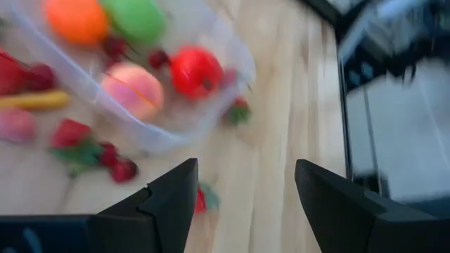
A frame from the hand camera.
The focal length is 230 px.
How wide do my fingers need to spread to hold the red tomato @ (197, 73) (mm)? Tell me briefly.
Just about 57 mm.
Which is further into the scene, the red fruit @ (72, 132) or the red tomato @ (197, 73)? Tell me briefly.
It would be the red tomato.
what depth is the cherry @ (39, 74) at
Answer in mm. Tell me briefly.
Close to 190 mm.
